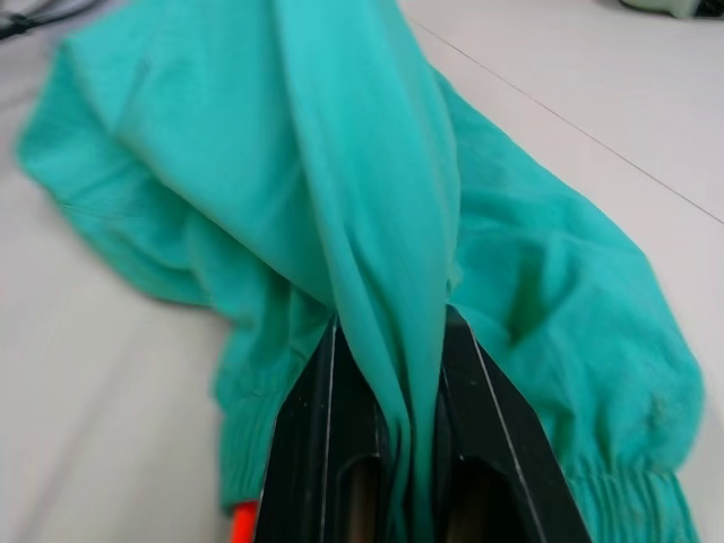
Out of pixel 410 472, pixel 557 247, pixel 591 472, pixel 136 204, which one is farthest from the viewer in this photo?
pixel 136 204

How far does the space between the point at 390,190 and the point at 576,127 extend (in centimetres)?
25.8

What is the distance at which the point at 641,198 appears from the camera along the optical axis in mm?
232

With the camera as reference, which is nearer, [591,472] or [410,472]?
[410,472]

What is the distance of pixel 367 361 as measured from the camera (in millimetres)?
64

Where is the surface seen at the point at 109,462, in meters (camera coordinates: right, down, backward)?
(-0.085, 0.065, -0.147)

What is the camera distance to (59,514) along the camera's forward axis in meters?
0.14

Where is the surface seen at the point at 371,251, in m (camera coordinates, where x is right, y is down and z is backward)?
(0.001, -0.002, -0.071)

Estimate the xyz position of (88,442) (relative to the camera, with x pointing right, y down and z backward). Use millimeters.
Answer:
(-95, 61, -152)

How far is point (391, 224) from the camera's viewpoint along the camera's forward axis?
73mm

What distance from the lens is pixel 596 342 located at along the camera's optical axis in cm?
10.6

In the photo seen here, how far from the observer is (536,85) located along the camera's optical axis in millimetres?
326

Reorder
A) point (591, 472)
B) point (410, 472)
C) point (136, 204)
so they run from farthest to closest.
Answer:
point (136, 204)
point (591, 472)
point (410, 472)

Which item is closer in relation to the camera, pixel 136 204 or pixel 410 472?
pixel 410 472

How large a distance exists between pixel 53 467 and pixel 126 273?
0.07 metres

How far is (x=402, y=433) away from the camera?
0.06 metres

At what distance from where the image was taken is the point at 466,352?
68mm

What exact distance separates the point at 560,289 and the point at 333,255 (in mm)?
76

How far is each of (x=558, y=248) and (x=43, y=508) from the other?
17.9cm

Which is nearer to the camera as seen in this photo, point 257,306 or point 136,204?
point 257,306

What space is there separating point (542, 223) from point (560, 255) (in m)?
0.02

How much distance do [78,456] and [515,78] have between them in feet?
1.15

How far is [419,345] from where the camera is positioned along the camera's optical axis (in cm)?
6.5
